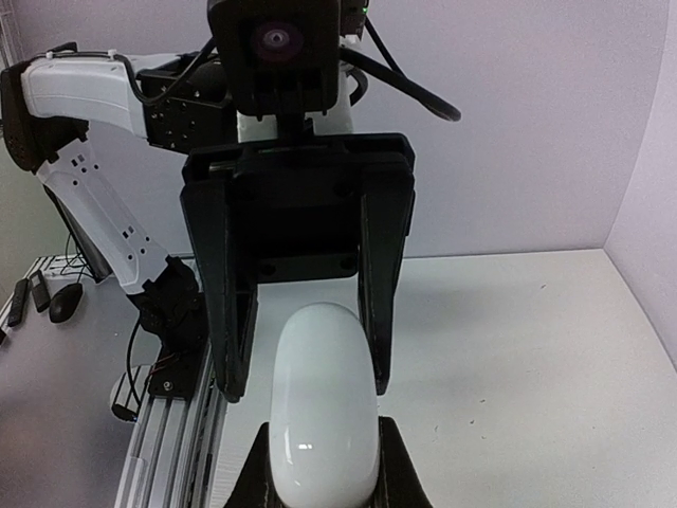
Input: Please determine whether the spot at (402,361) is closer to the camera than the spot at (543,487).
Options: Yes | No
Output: No
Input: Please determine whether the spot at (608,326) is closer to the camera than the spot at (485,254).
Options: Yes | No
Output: Yes
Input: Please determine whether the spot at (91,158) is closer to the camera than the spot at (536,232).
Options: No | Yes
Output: Yes
